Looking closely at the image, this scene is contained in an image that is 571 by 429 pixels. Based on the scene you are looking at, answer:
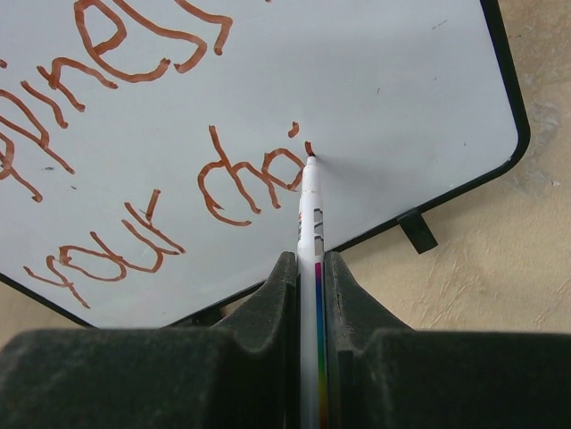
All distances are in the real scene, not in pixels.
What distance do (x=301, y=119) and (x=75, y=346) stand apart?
154 mm

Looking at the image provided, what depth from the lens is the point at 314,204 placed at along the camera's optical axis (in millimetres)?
160

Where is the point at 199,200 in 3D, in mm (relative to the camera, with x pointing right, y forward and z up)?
(-45, 207, 7)

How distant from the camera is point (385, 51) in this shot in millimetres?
156

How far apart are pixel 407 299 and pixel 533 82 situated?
0.505 ft

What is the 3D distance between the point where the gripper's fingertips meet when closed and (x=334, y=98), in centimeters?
7.3

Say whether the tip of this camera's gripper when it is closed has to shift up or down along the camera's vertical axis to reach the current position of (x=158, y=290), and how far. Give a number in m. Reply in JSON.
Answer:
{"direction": "down", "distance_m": 0.030}

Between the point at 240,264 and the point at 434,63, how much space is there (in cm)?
15.2

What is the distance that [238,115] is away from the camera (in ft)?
0.578

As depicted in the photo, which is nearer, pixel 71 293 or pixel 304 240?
pixel 304 240

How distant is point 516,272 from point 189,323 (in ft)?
0.693

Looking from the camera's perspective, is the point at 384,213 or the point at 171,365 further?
the point at 384,213

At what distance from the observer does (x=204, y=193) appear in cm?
20.4

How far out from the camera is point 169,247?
22.9 cm

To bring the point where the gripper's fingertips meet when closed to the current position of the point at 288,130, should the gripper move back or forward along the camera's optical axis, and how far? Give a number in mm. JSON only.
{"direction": "forward", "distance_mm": 32}

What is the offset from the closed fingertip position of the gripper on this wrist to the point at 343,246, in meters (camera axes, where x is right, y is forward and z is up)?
(0.024, 0.078, -0.001)

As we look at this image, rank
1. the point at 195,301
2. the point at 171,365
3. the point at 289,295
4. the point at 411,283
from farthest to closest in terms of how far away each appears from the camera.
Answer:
1. the point at 195,301
2. the point at 411,283
3. the point at 289,295
4. the point at 171,365

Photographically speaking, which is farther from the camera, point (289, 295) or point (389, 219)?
point (389, 219)

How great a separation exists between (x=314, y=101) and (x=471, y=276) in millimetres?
142

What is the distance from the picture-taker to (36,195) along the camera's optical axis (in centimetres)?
20.6

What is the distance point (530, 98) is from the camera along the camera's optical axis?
0.223m

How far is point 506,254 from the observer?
217 millimetres

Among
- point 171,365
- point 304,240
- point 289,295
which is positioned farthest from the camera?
point 304,240

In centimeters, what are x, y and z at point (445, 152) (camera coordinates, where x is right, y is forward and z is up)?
(7.9, 18.6, 3.1)

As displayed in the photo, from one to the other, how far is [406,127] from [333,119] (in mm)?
35

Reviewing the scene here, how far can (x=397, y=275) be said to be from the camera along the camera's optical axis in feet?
0.792

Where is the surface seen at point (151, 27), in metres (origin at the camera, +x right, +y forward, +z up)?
(-0.051, 0.153, 0.072)
